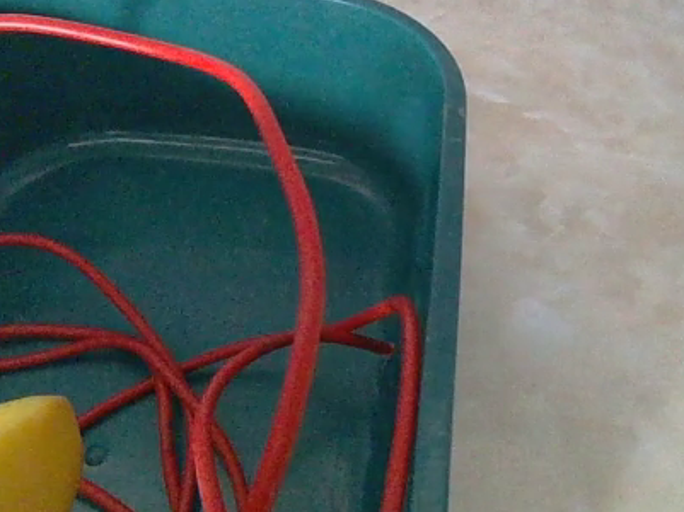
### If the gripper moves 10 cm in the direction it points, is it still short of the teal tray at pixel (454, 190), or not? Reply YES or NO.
NO

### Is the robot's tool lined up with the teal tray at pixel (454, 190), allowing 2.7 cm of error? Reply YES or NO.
YES

